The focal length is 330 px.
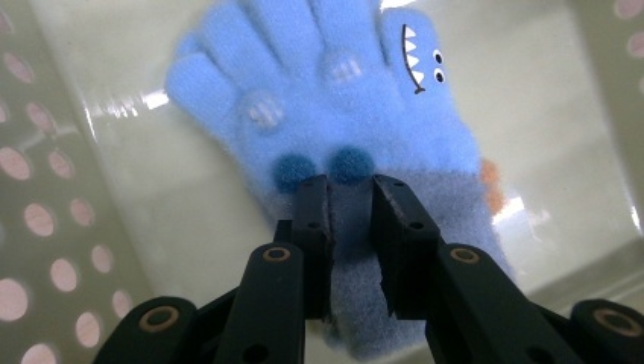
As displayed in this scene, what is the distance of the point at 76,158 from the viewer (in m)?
0.106

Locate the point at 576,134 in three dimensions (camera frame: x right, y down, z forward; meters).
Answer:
(0.107, -0.020, 0.137)

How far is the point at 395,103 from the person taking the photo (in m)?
0.100

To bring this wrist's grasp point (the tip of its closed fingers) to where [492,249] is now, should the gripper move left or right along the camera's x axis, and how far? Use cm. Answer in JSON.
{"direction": "right", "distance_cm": 3.7}

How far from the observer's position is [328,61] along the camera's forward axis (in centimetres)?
10.5

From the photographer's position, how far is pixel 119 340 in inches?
1.91

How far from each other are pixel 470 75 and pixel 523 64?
0.023 meters

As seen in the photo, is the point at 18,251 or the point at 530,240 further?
the point at 530,240

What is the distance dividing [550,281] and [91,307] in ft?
0.551

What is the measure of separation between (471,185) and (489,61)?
2.69 inches

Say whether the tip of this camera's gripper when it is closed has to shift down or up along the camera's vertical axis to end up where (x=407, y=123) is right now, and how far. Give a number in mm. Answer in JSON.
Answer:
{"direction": "up", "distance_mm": 23}

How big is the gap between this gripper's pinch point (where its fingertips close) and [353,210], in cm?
2.2

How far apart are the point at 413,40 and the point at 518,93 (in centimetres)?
5.6

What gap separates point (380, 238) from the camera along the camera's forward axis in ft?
0.273

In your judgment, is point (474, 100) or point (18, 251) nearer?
point (18, 251)

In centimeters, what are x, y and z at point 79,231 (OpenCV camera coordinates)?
(-7.0, 1.5, 9.5)

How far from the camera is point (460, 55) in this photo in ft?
0.431

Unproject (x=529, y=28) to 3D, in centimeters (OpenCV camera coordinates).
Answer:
(8.6, -6.3, 13.4)

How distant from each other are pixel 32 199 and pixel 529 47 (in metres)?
0.177

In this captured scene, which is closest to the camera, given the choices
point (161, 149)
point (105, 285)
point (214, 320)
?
point (214, 320)

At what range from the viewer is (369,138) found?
0.305 ft

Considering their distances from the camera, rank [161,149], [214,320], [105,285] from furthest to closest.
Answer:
[161,149], [105,285], [214,320]

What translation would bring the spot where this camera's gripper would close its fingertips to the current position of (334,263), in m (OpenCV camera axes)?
(-0.007, 0.015, -0.024)

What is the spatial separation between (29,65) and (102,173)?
3.8 cm

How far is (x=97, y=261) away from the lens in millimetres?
98

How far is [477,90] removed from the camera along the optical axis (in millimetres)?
133
